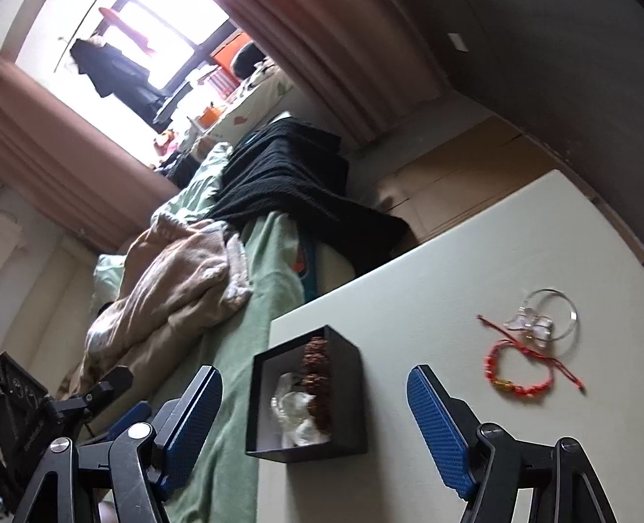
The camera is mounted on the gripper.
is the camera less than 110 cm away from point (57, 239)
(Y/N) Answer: N
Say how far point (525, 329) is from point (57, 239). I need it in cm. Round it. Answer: 278 cm
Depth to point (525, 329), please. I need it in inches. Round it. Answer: 8 in
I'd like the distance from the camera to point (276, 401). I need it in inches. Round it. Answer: 11 in
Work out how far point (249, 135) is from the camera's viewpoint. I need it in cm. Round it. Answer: 155 cm
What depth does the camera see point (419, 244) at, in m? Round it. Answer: 0.94 m
